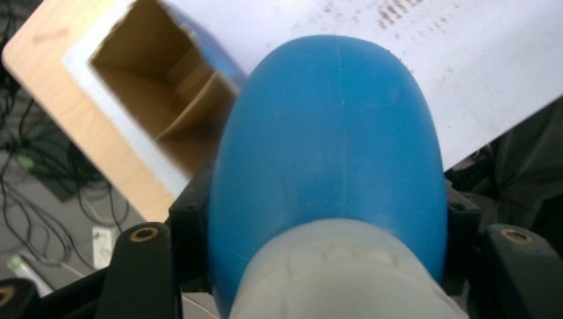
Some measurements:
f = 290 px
If you measured straight from the bottle located at <332, 145> to point <49, 239> with a ruler, what would you get? It's about 1737 mm.
Estimate depth: the bottle located at <332, 145>. Somewhere near 69 mm.
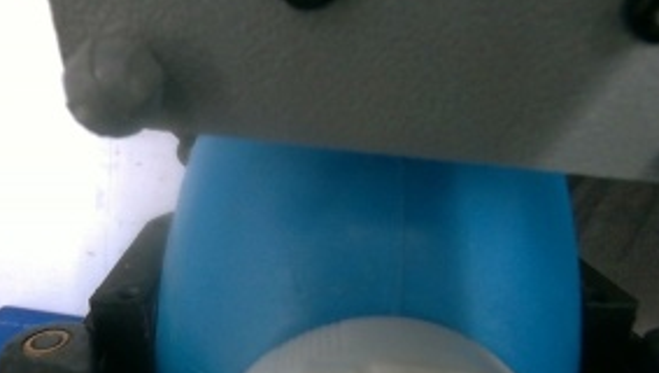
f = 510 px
If you measured straight from point <313, 166> to point <308, 369> with a ruler, what would you get? It's about 27 mm.
Estimate depth: point <313, 166>. Somewhere near 69 mm.
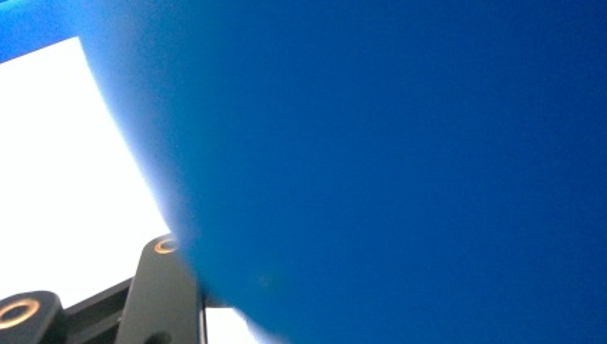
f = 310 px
If you measured straight from the bright white sheet located at <70, 165> to point <22, 241> with a ruler, what would you get? It's about 55 mm.
Estimate depth: the bright white sheet located at <70, 165>. Somewhere near 204 mm.
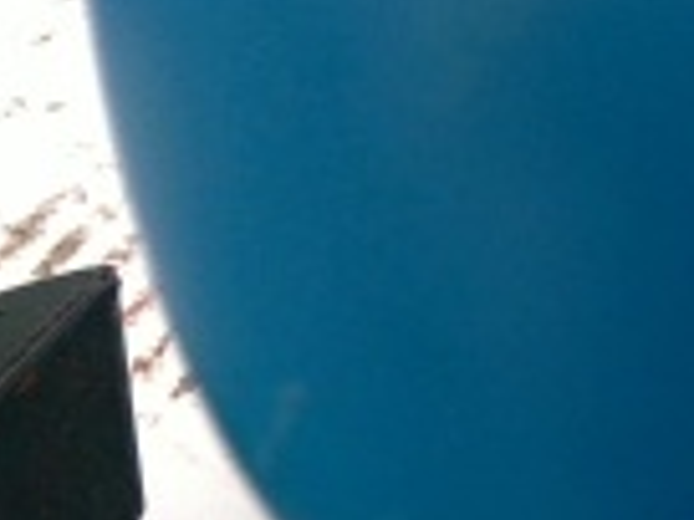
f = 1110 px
If you measured straight from point <140, 390> to point <2, 456> with a ruler, what would you get? It's about 136 mm.
Estimate depth: point <140, 390>. Somewhere near 217 mm.
